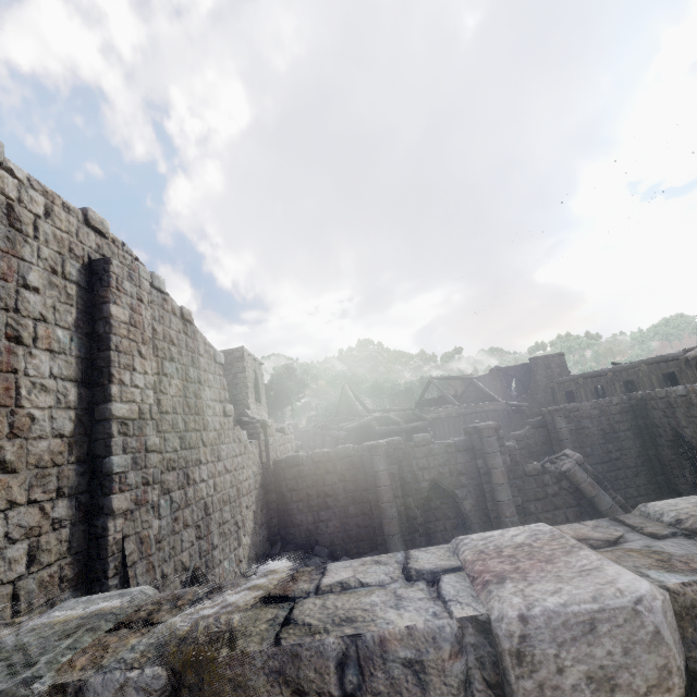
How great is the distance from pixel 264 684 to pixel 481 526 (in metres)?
15.3

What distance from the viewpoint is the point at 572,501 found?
1409 cm

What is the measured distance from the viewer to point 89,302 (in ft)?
22.8

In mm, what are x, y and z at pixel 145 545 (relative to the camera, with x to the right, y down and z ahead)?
(-3870, 3746, 6641)

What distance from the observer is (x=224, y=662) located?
1308 mm

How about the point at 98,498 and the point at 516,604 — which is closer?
the point at 516,604

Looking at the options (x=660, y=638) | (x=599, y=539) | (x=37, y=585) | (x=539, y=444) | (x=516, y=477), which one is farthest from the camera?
(x=539, y=444)

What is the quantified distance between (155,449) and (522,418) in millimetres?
39378

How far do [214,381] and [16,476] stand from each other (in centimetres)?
691

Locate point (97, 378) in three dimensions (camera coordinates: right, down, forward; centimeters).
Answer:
(-477, 57, 663)

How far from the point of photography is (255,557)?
12.6 meters

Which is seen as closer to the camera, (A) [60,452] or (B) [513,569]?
(B) [513,569]

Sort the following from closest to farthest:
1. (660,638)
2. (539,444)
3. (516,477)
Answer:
1. (660,638)
2. (516,477)
3. (539,444)

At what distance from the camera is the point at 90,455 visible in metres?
6.31

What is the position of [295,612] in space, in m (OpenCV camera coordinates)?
(-0.23, 1.16, 1.54)

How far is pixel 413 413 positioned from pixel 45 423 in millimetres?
26300

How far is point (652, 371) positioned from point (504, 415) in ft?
38.7

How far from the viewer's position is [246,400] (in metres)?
26.9

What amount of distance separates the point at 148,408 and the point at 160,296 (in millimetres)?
3475

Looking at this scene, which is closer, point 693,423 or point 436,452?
point 436,452

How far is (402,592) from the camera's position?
1534mm

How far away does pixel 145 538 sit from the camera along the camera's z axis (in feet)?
22.0

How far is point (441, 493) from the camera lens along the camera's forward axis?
14781 millimetres
